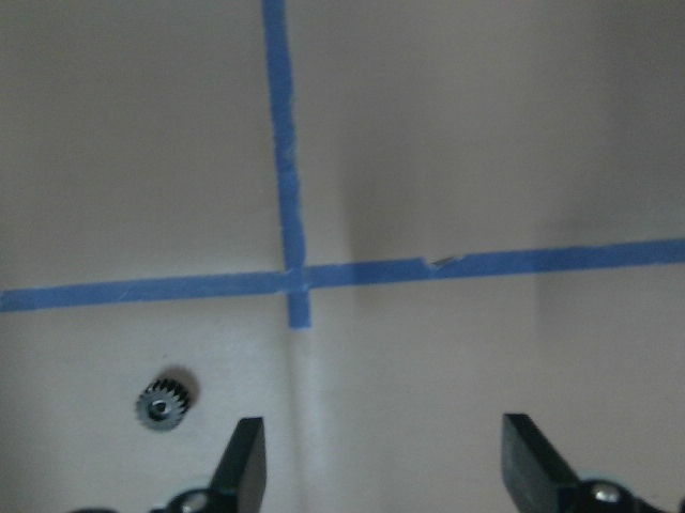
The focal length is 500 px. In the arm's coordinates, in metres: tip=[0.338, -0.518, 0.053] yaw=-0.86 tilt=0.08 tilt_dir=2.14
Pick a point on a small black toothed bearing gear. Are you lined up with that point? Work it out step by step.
Small black toothed bearing gear: pixel (163, 403)
Going straight down, the gripper lands at: (382, 373)
Offset right in the image ≈ -0.099 m
Offset up in the image ≈ -0.014 m
Image right, in the arm's axes = (cos(yaw), sin(yaw)) = (cos(-0.86), sin(-0.86)) = (0.652, -0.758)
Image up, in the arm's axes = (-sin(yaw), cos(yaw)) = (0.758, 0.652)
Move = offset right · image right + offset up · image up = -0.099 · (0.652, -0.758) + (-0.014) · (0.758, 0.652) = (-0.075, 0.066) m
Goal = tip + move = (0.338, -0.518) + (-0.075, 0.066) = (0.263, -0.452) m
Distance to move = √((-0.075)² + 0.066²) = 0.100 m
Lined up (within 0.02 m)? 0.100 ≥ 0.02, so no
